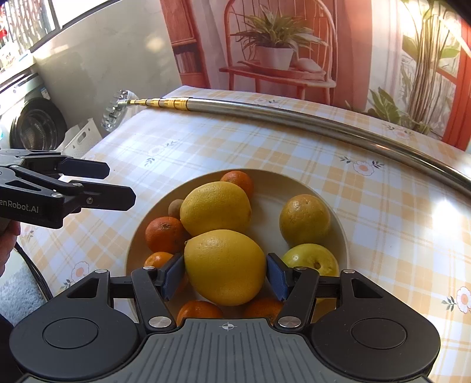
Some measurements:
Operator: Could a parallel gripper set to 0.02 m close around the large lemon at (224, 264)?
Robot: no
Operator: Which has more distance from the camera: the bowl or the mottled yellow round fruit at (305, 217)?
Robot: the bowl
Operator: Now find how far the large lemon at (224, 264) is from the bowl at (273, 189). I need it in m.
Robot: 0.135 m
